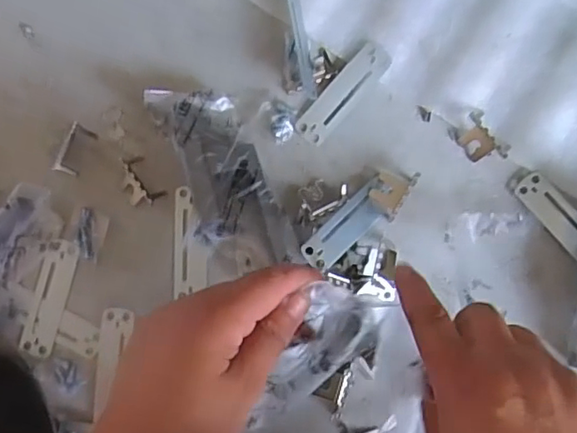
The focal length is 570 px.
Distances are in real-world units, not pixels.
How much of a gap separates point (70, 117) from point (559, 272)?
41.8 cm

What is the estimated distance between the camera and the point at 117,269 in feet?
1.553

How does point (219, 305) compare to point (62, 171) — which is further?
point (62, 171)

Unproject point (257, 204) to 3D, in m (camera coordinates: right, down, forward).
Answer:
(-0.024, -0.009, 0.448)

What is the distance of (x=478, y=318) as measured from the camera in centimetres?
30.8

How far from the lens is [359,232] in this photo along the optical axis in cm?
45.8

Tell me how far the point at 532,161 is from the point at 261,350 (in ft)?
0.984

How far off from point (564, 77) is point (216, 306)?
352 millimetres

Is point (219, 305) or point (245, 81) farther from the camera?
point (245, 81)

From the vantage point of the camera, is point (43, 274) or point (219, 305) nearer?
point (219, 305)

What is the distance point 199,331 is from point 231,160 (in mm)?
207

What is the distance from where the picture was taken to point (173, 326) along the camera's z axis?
26.7 centimetres

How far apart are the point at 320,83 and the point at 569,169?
0.213 meters

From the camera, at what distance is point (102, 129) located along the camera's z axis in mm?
475

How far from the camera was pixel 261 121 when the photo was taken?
468 mm

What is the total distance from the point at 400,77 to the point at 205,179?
7.11 inches

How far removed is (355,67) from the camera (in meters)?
0.465

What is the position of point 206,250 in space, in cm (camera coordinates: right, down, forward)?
(-6.6, 2.7, 46.6)

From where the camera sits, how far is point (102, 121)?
0.475 meters

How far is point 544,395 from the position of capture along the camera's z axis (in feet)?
0.876

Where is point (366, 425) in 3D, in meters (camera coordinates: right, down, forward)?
(0.063, 0.167, 0.456)
